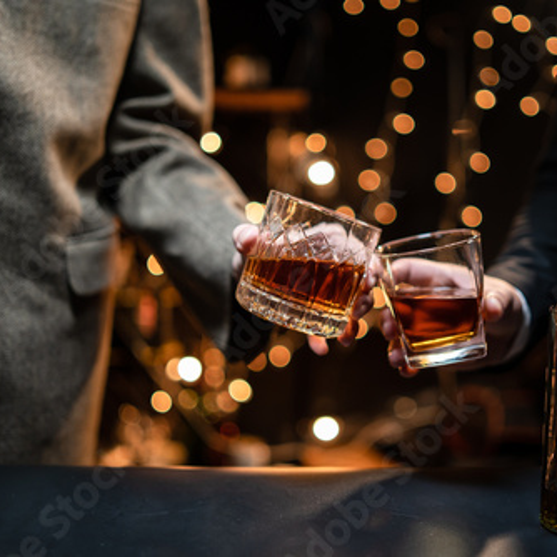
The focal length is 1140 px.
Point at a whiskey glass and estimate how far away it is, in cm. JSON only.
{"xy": [306, 265], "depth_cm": 88.7}
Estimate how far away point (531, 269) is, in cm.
103.5
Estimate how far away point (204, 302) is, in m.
1.073
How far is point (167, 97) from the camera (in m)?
1.119
